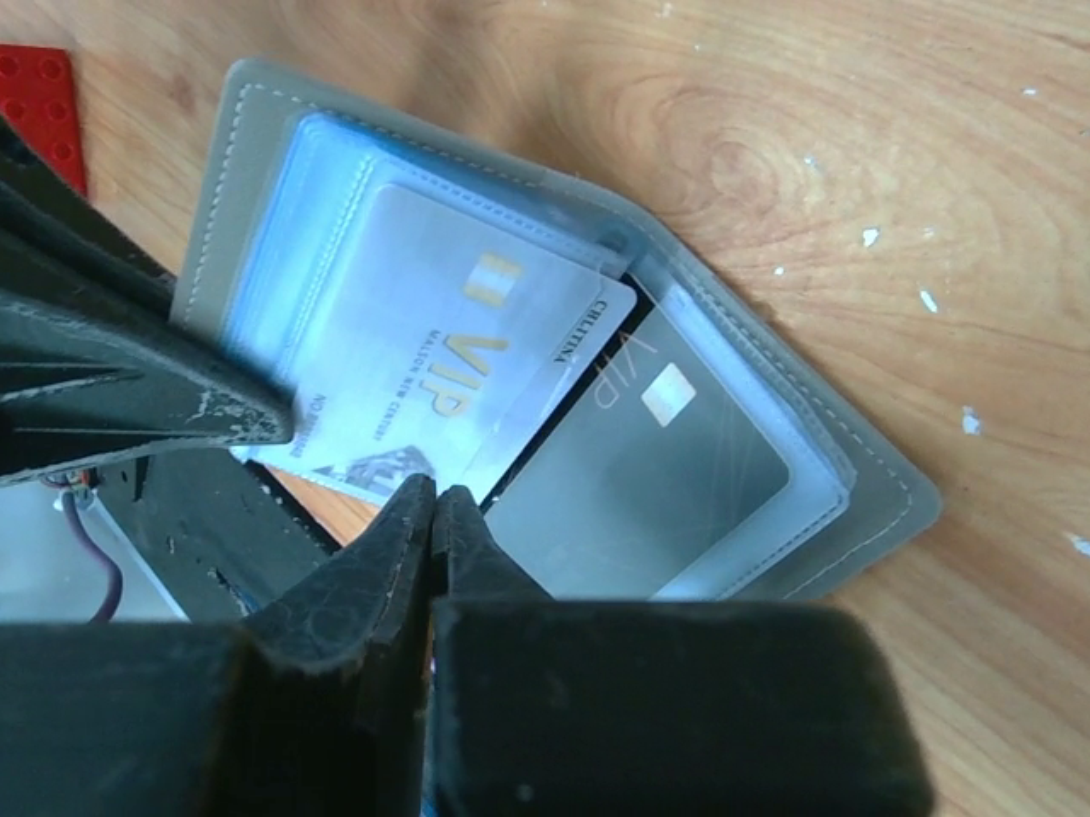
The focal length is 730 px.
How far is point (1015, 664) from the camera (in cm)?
12.4
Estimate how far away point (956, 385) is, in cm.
12.0
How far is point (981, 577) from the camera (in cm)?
12.4
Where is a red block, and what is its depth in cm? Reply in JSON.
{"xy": [19, 75], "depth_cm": 29.4}
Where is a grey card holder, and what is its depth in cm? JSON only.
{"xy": [705, 484], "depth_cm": 14.1}
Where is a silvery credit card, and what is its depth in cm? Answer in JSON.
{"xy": [460, 315], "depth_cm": 14.7}
